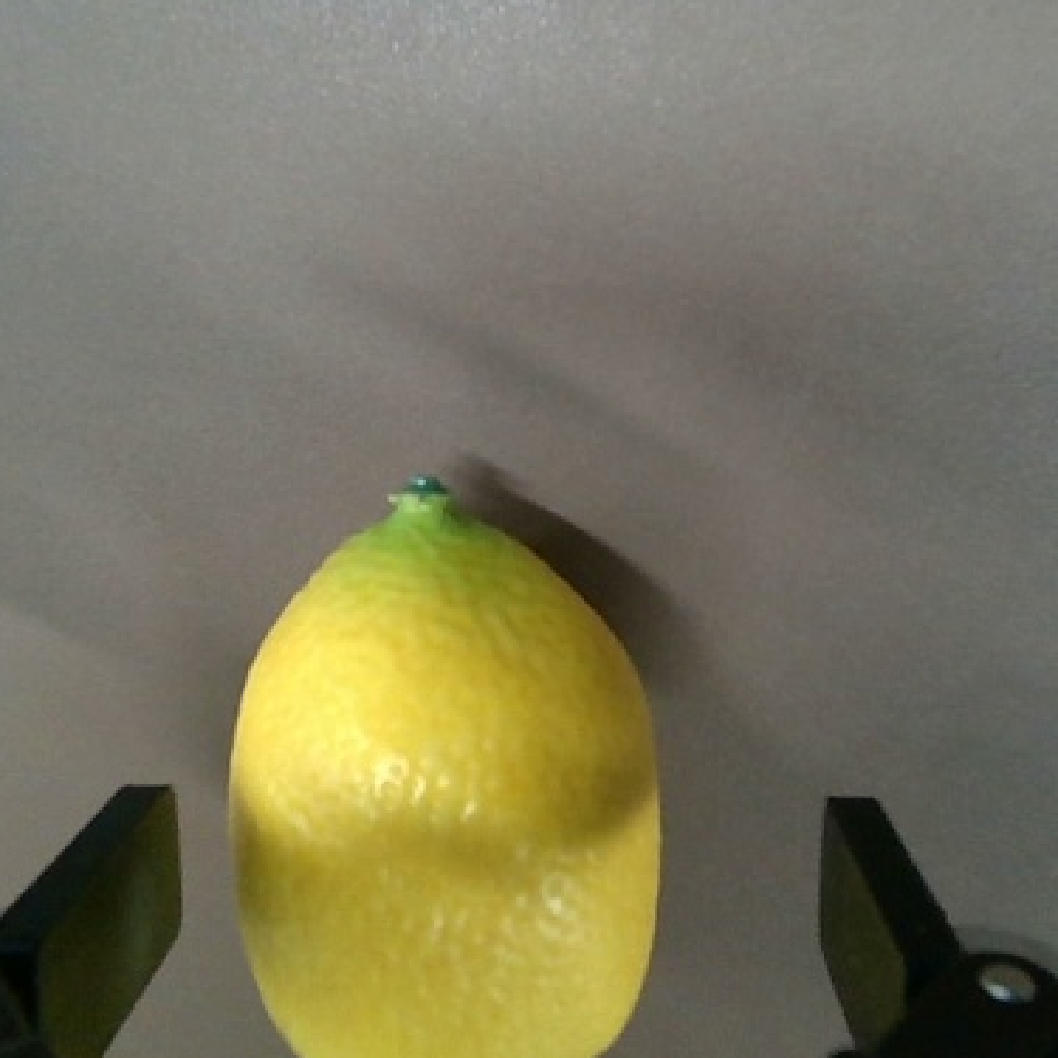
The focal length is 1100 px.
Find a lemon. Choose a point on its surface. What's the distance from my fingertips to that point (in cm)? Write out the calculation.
Where the fingertips would meet: pixel (501, 848), depth ~ 16.4 cm
Lemon: pixel (444, 811), depth ~ 13.2 cm
Ahead = object depth - fingertip depth = 13.2 - 16.4 = -3.2 cm
Right of the fingertips ~ -0.5 cm
Down from the fingertips ~ -1.7 cm
Total distance = sqrt(ahead**2 + right**2 + down**2) = sqrt((-3.2)**2 + (-0.5)**2 + (-1.7)**2) = 3.7 cm
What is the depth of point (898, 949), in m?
0.115
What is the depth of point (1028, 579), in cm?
17.2
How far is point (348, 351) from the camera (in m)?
0.170
